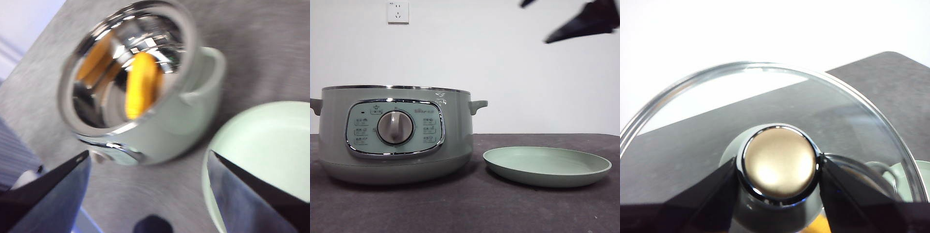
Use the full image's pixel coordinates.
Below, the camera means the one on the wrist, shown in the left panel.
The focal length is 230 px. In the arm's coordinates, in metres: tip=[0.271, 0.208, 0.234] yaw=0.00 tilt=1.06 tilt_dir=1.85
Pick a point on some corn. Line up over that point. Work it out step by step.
Corn: pixel (140, 86)
Going straight down, the gripper lands at: (225, 225)
Gap right in the picture: about -0.081 m
Gap up in the picture: about 0.191 m
Picture right, in the arm's axes = (cos(yaw), sin(yaw)) = (cos(0.00), sin(0.00)) = (1.000, 0.000)
Picture up, in the arm's axes = (-sin(yaw), cos(yaw)) = (0.000, 1.000)
Move = gap right * picture right + gap up * picture up = -0.081 * (1.000, 0.000) + 0.191 * (0.000, 1.000) = (-0.081, 0.191) m
Target = tip + move = (0.271, 0.208) + (-0.081, 0.191) = (0.190, 0.399) m
Length of the move = sqrt((-0.081)^2 + 0.191^2) = 0.207 m
Lined up already (within 0.02 m)? 0.207 >= 0.02, so no
